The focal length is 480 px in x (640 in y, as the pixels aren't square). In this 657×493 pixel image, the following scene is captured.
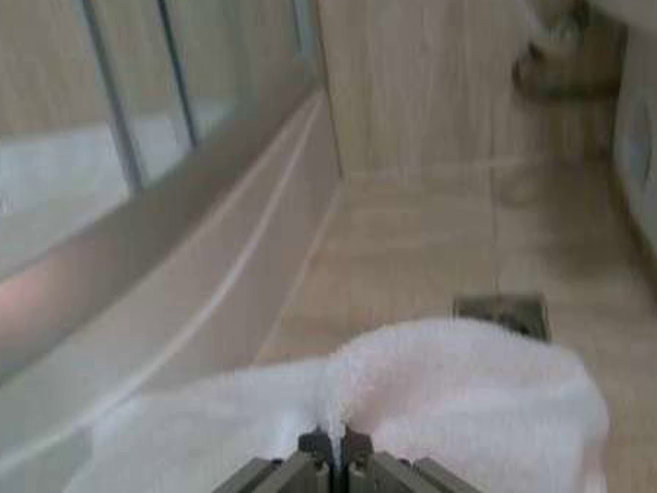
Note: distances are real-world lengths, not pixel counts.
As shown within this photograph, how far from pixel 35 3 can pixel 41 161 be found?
0.760 ft

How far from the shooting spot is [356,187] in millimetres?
880

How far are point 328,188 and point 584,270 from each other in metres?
0.416

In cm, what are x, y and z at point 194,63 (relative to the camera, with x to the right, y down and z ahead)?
(-14.3, -14.6, 50.9)

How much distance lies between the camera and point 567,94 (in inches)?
30.36

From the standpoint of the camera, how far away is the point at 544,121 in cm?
79.1

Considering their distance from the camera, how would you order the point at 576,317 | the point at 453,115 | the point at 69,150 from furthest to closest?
the point at 69,150 → the point at 453,115 → the point at 576,317

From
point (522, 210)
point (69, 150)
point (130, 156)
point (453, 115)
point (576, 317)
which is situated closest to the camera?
point (130, 156)

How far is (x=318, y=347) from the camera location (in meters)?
0.584

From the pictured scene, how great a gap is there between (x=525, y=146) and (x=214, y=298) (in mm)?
572

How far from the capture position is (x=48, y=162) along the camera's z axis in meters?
0.981

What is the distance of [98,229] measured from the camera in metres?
0.411

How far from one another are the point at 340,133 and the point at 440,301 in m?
0.374

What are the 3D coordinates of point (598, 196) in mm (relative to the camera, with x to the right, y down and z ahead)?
(390, -53, 700)

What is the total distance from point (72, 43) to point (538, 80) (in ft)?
2.853

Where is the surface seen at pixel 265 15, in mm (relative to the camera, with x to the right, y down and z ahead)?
(-93, -256, 717)

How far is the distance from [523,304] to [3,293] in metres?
0.530

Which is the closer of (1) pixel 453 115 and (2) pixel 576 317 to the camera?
(2) pixel 576 317

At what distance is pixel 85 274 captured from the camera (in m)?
0.401

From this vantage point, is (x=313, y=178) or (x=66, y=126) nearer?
(x=313, y=178)

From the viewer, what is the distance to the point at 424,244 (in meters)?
0.704

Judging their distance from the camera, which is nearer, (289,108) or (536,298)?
(536,298)

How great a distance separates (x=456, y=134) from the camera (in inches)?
32.78
